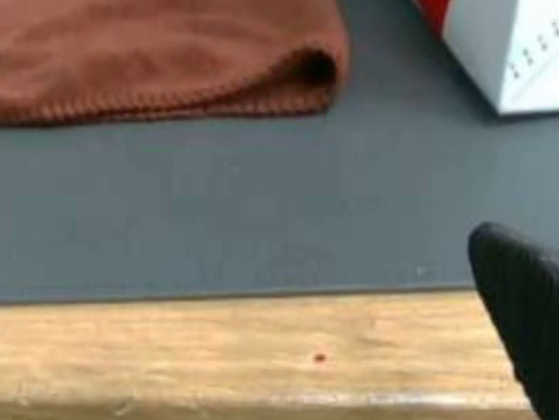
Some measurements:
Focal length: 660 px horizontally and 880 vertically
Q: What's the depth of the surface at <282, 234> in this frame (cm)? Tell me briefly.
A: Close to 20.1 cm.
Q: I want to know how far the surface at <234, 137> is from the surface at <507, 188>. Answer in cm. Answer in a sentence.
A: I'd say 8.8 cm.
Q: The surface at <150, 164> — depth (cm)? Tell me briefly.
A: Roughly 22.6 cm.
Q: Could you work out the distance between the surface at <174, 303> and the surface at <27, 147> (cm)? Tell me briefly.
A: Close to 9.2 cm.
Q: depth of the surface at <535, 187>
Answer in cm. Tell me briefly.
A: Roughly 21.9 cm from the viewpoint.
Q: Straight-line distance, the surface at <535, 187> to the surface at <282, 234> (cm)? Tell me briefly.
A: 7.8 cm
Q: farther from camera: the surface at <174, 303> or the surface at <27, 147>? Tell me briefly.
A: Probably the surface at <27, 147>.
